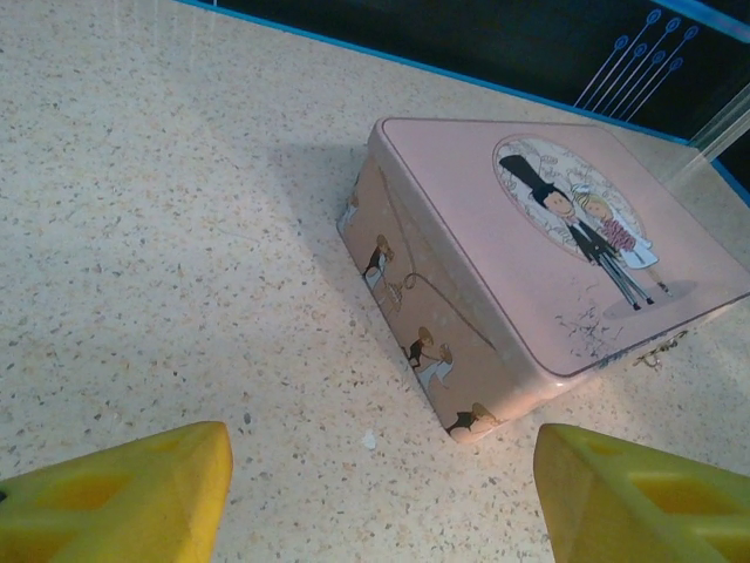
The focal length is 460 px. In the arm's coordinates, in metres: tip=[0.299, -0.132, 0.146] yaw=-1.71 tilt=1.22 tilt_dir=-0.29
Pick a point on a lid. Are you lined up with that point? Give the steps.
Lid: at (574, 251)
Going straight down, the gripper lands at: (258, 559)
Offset right in the image ≈ 0.135 m
Offset up in the image ≈ 0.147 m
Image right, in the arm's axes = (cos(yaw), sin(yaw)) = (cos(-1.71), sin(-1.71)) = (-0.139, -0.990)
Image up, in the arm's axes = (-sin(yaw), cos(yaw)) = (0.990, -0.139)
Move = offset right × image right + offset up × image up = 0.135 × (-0.139, -0.990) + 0.147 × (0.990, -0.139) = (0.127, -0.154) m
Goal = tip + move = (0.299, -0.132) + (0.127, -0.154) = (0.426, -0.286) m
Length of the move = √(0.127² + (-0.154)²) = 0.200 m
Lined up (within 0.02 m)? 0.200 ≥ 0.02, so no
